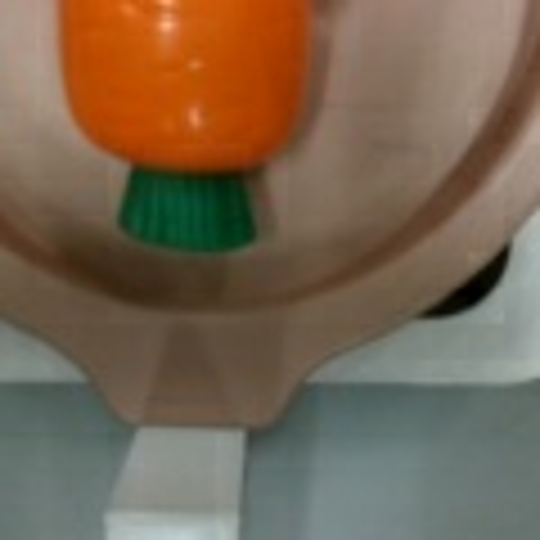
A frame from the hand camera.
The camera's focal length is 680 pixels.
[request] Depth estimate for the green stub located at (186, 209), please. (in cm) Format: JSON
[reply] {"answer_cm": 10.1}
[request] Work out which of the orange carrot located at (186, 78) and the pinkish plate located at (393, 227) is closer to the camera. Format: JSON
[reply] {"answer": "orange carrot"}
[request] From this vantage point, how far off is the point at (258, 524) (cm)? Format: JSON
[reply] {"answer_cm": 18.5}
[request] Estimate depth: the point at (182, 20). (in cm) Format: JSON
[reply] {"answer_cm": 8.4}
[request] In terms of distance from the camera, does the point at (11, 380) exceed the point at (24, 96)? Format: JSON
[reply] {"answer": true}
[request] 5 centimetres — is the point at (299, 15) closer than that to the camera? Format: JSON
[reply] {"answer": false}
